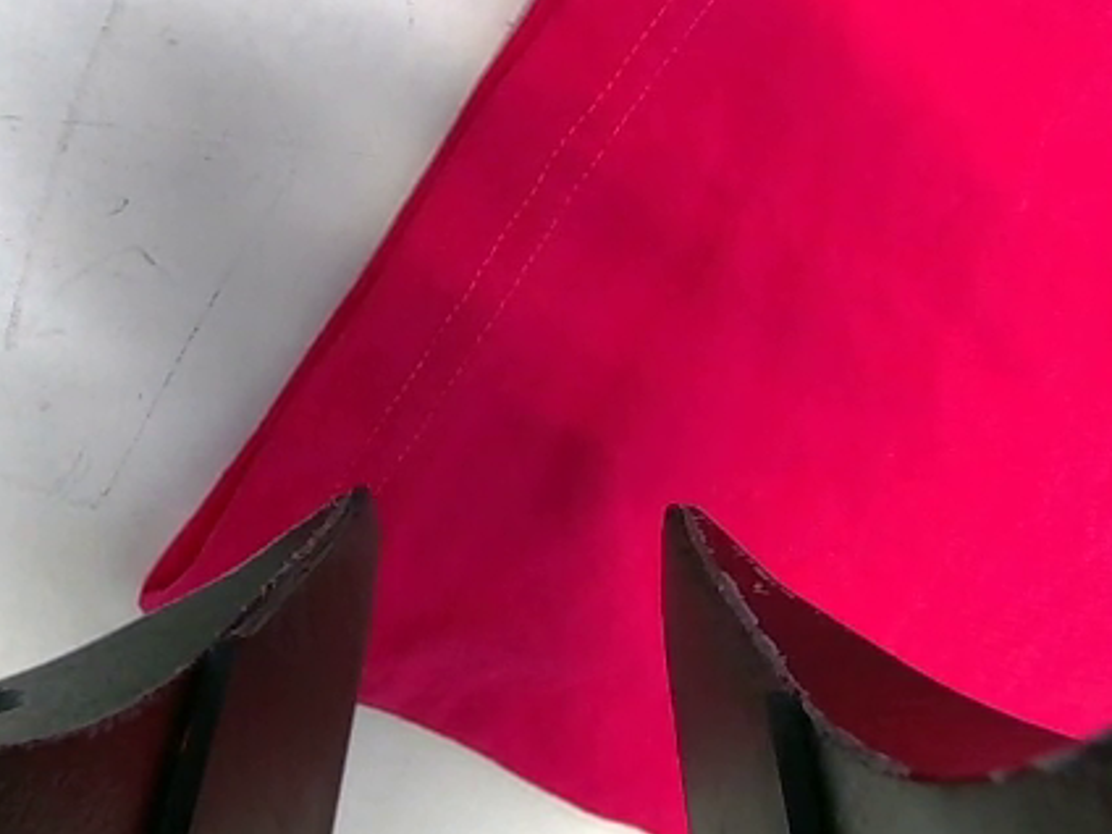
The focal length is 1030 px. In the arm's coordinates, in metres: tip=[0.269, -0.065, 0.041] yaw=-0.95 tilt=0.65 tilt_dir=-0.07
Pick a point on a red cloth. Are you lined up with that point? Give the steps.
Red cloth: at (913, 198)
Spot straight below the gripper: (443, 437)
Offset right in the picture ≈ 0.095 m
Offset up in the picture ≈ 0.034 m
Picture right, in the arm's axes = (cos(yaw), sin(yaw)) = (cos(-0.95), sin(-0.95)) = (0.582, -0.813)
Picture up, in the arm's axes = (-sin(yaw), cos(yaw)) = (0.813, 0.582)
Move = offset right × picture right + offset up × picture up = 0.095 × (0.582, -0.813) + 0.034 × (0.813, 0.582) = (0.083, -0.057) m
Target = tip + move = (0.269, -0.065) + (0.083, -0.057) = (0.352, -0.122) m
Distance to move = √(0.083² + (-0.057)²) = 0.101 m
Lined up (within 0.02 m)? 0.101 ≥ 0.02, so no
